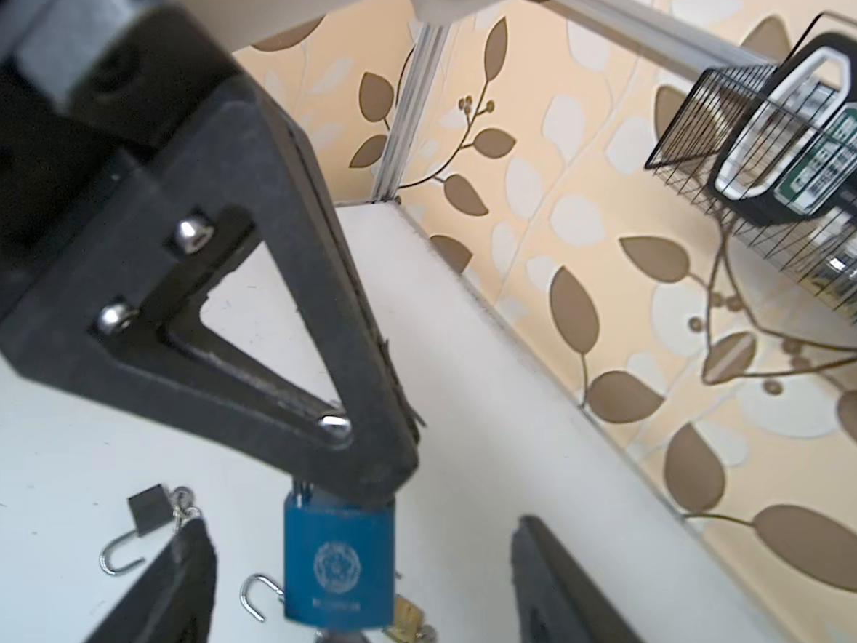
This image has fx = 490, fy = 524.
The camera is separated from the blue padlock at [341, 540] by 10.3 centimeters.
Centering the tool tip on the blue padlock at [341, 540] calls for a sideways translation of 0.4 centimeters to the left.
